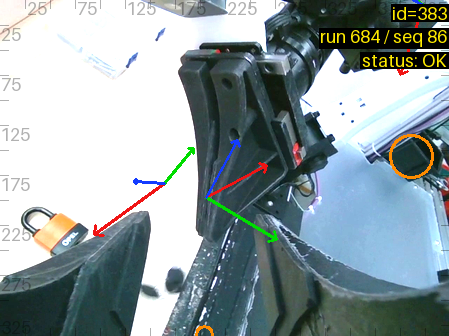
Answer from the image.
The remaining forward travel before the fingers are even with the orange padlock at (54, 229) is 0.10 m.
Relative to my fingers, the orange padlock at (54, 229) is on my left.
